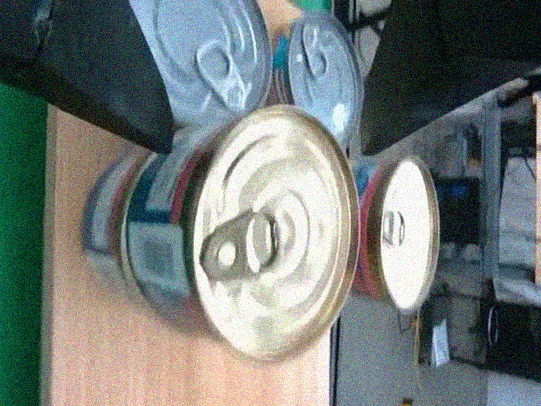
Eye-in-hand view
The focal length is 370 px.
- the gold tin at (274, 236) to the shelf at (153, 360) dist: 4.2 in.
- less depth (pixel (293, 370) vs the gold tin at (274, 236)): The gold tin at (274, 236).
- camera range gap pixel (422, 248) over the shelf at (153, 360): 1.2 in.
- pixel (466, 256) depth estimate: 101.5 in.
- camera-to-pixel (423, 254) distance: 8.4 in.
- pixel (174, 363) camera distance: 7.4 in.
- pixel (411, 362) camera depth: 115.5 in.
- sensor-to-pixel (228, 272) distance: 4.1 in.
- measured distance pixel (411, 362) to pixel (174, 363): 128.0 in.
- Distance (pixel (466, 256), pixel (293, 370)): 107.8 in.
